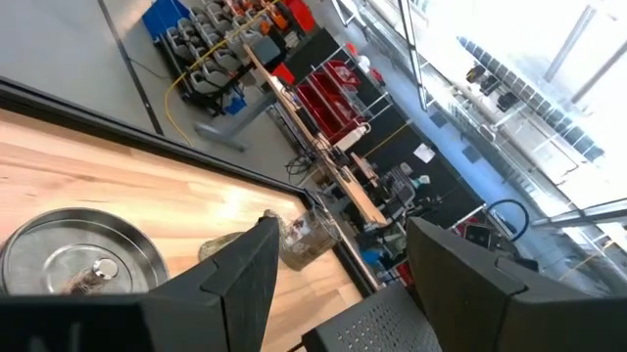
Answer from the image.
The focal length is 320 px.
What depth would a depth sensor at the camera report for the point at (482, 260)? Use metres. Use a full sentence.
Seen from the camera, the point at (482, 260) lies at a depth of 0.07 m.

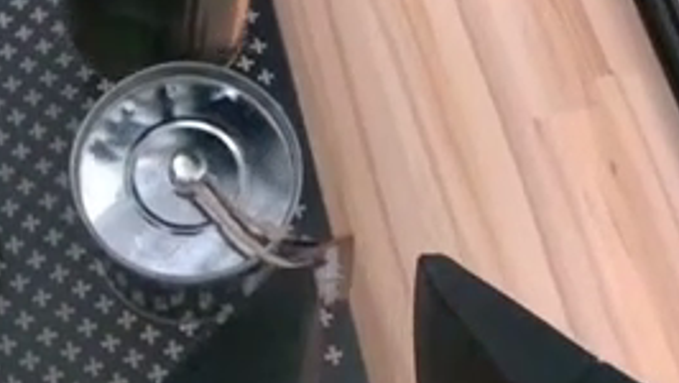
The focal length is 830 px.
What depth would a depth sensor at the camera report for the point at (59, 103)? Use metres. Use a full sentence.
Seen from the camera, the point at (59, 103) lies at a depth of 0.36 m.

